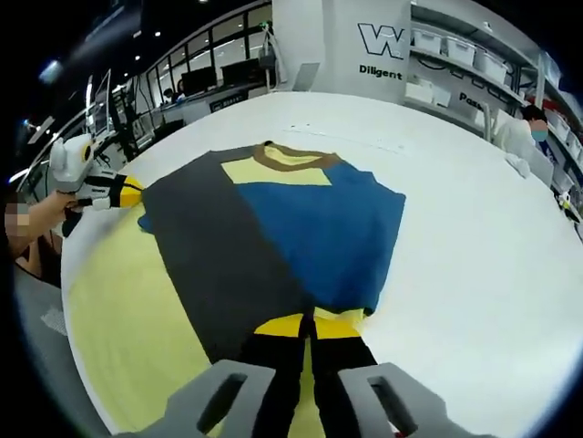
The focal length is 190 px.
I'd like to know which is nearer the camera: the brown collar or the spot at pixel <262, 196>.
Answer:
The spot at pixel <262, 196>.
